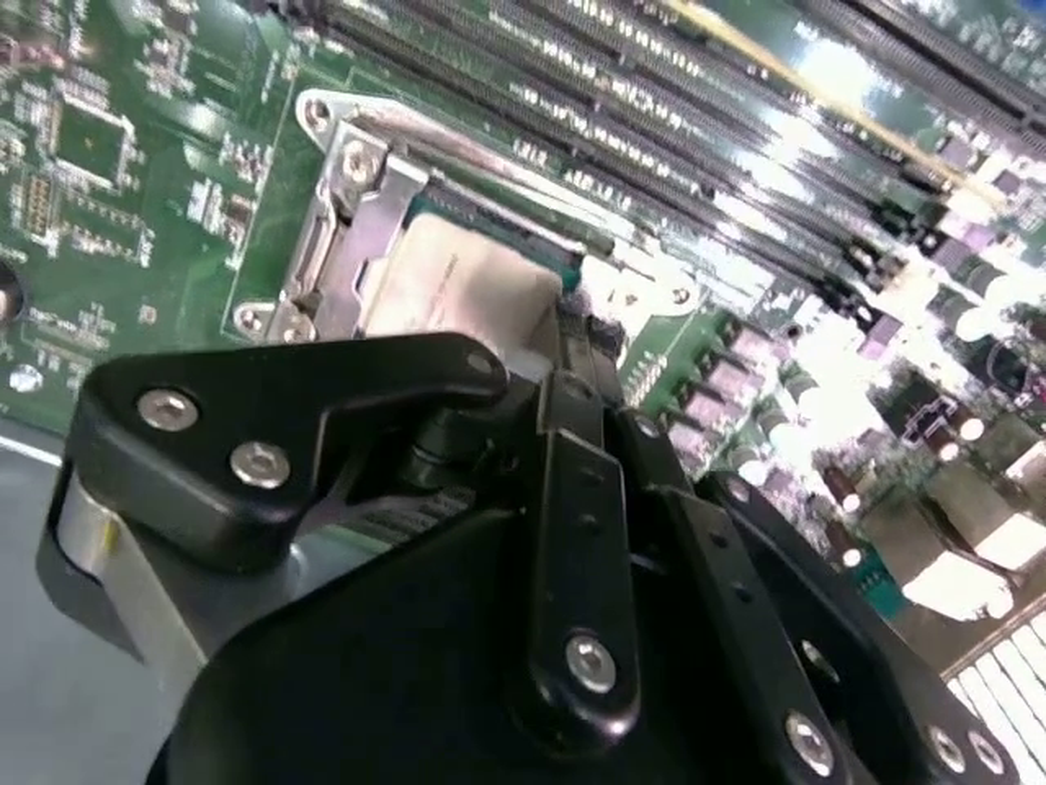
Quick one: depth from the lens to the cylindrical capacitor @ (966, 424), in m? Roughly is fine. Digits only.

0.17

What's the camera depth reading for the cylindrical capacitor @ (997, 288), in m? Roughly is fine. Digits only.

0.15

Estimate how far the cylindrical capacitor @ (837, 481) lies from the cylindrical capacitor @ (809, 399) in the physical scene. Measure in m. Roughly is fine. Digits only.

0.03

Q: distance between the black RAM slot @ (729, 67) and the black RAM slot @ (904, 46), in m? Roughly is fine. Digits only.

0.03

